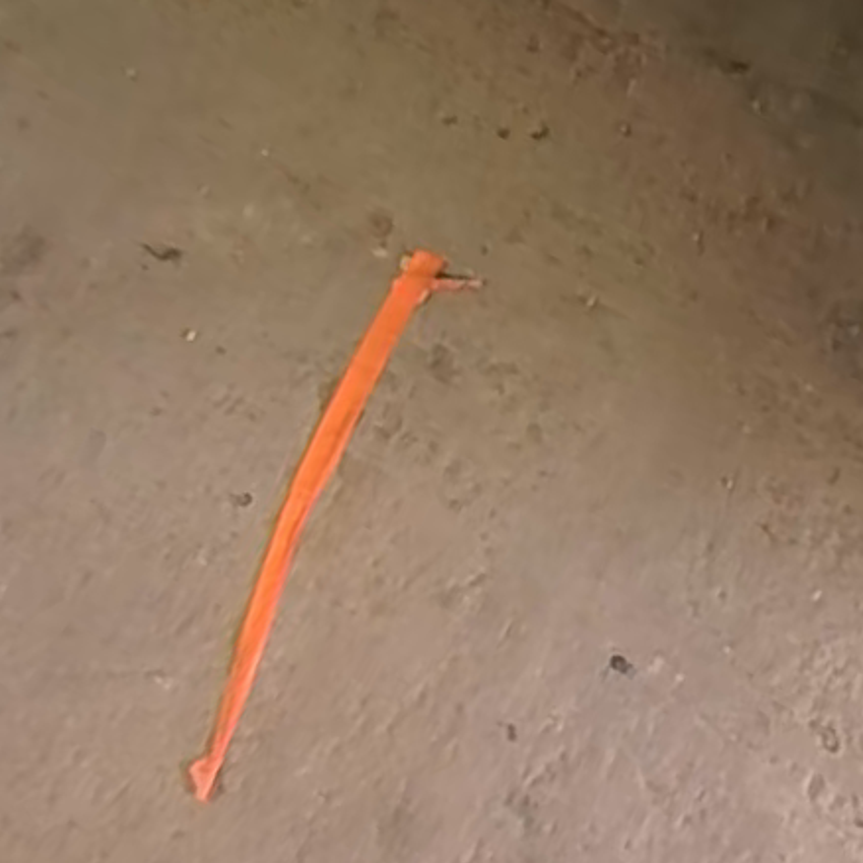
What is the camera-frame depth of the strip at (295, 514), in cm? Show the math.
Opposite edges: (449, 270), (187, 772)
Physical size across the line of sight ≈ 32.3 cm
Size in pixels = √((449 − 187)² + (772 − 270)²) = 566 px
Focal length ≈ 1120 px
Distance from the camera = focal length × physical size ÷ size in pixels = 1120 × 32.3 ÷ 566 = 63.9 cm
